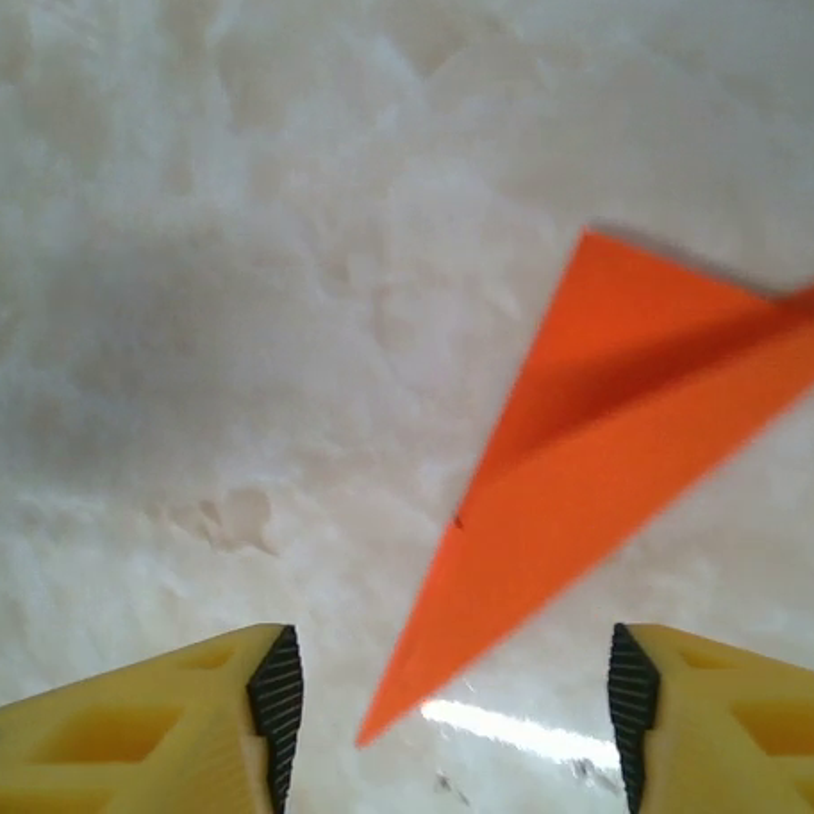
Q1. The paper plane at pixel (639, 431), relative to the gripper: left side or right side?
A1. right

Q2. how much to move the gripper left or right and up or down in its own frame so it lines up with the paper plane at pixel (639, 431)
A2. right by 2.1 in, then down by 1.0 in

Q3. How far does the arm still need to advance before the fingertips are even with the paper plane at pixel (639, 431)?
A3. about 4.3 in

